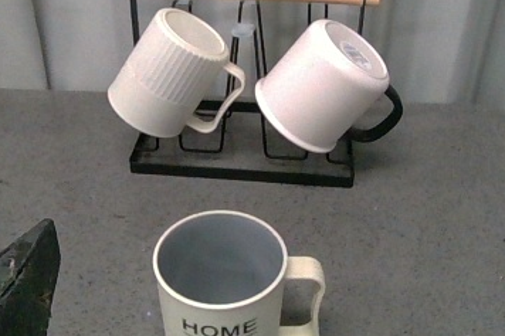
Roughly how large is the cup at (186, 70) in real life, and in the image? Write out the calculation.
Actual size: about 11.5 cm
Endpoints: (145, 133), (213, 30)
Apparent size = sqrt((213 - 145)^2 + (133 - 30)^2) = 123 px
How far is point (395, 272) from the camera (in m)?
0.460
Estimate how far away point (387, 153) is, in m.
0.606
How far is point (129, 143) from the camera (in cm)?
61.7
